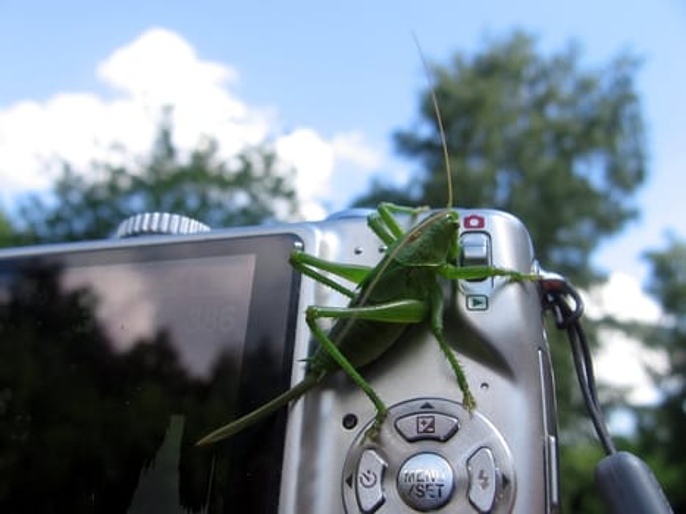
Q: Guess how far the green grasshopper at (382, 303) is from the lens.
A: 14.5 cm.
Q: Between the green grasshopper at (382, 303) and the round control dial at (159, 225), what's the distance?
A: 4.3 cm.
Q: What's the camera's distance to the round control dial at (159, 225)?
A: 16.8 cm.
Q: what is distance of pixel (472, 222) to the camera
A: 14.8 cm.
Q: depth of pixel (295, 292)
A: 14.8 cm.
Q: depth of pixel (479, 270)
A: 14.2 cm.
Q: Please tell me the depth of pixel (365, 240) as seen from the camera.
A: 15.3 cm.
